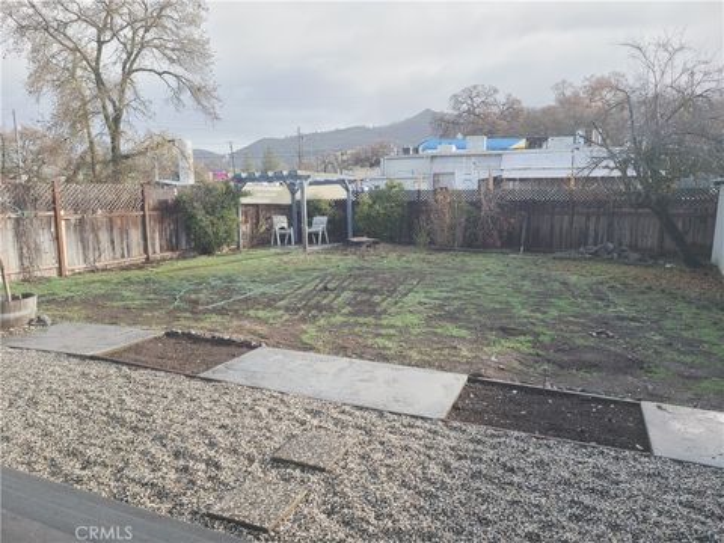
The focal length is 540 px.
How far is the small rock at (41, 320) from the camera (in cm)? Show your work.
Endpoints: (30, 321), (52, 321)
Actual size ≈ 25.6 cm
Apparent size = 52 − 30 = 22 px
Depth = focal length × actual size / apparent size = 540 × 25.6 / 22 = 628.4 cm
